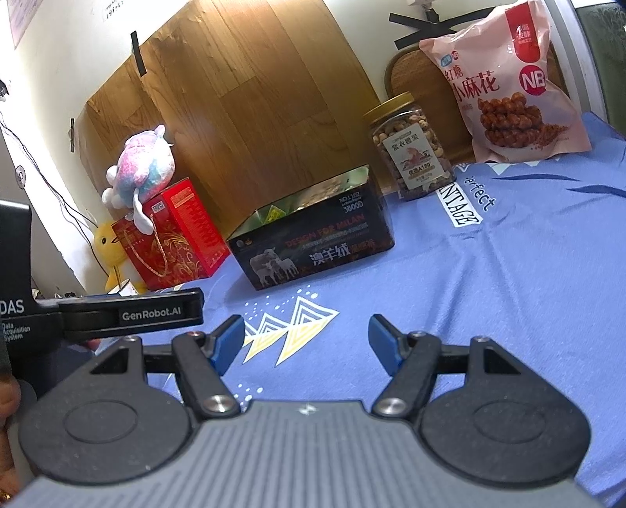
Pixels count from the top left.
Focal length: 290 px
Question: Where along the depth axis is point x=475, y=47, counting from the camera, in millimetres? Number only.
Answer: 286

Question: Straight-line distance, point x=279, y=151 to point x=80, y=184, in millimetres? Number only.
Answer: 661

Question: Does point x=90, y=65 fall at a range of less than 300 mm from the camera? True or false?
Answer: False.

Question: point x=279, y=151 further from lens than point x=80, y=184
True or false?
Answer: False.

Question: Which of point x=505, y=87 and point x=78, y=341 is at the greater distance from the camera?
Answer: point x=505, y=87

